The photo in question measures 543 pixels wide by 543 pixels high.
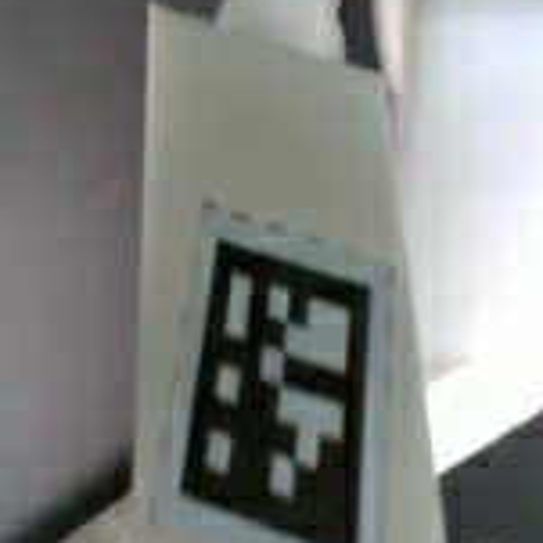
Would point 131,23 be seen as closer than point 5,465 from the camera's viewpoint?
Yes

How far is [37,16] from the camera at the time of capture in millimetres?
166

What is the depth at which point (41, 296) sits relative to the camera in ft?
0.631

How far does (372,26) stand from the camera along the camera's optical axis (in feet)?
0.576

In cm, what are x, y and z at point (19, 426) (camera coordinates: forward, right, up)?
(20.7, -9.4, -3.2)

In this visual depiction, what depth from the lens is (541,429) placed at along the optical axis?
0.739 ft

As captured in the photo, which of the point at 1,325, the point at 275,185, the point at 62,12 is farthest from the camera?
the point at 1,325

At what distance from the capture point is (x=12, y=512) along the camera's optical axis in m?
0.218

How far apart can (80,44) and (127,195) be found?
3.1cm

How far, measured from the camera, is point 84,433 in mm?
210

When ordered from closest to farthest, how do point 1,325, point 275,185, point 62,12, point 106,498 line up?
1. point 275,185
2. point 62,12
3. point 1,325
4. point 106,498

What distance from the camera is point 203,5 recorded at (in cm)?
17.0

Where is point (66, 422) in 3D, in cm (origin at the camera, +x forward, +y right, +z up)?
(20.8, -7.7, -3.2)

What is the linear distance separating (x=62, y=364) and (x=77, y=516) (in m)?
0.041

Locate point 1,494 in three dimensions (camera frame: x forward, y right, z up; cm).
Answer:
(21.5, -10.5, -4.9)

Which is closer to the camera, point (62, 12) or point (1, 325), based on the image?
point (62, 12)

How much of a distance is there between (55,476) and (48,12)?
0.101 metres

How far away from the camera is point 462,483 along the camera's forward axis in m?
0.230

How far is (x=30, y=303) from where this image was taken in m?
0.193

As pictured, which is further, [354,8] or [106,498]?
[106,498]

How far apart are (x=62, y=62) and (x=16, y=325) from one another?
0.058 m

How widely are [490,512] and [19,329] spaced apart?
0.186m

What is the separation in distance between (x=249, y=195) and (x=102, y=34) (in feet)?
0.351
